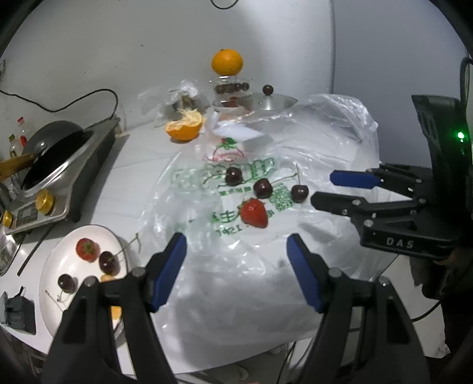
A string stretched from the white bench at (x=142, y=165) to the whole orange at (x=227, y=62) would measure 36.8 centimeters.
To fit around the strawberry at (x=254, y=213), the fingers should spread 3.6 centimeters.
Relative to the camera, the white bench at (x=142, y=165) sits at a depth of 36.4 centimeters.
